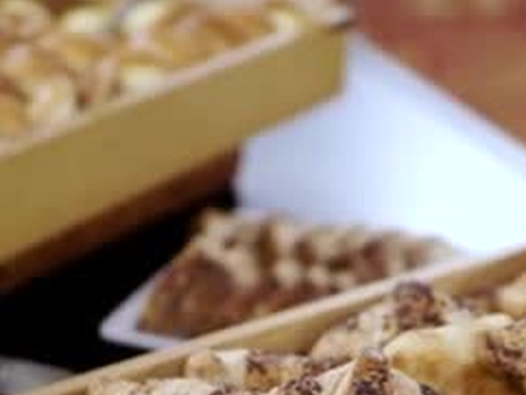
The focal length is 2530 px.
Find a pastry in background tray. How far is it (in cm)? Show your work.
Location: (271, 269)
Endpoints: (149, 295), (448, 247)
Size in pixels = √((448 − 149)² + (295 − 247)²) = 303 px
True size ≈ 18.6 cm
Depth = focal length × true size / size in pixels = 2530 × 18.6 / 303 = 155.3 cm
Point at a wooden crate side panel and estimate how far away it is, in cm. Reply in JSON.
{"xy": [132, 149], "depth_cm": 160.6}
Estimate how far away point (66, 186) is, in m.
1.561
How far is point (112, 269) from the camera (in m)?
1.630
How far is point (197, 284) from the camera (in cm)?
151.8
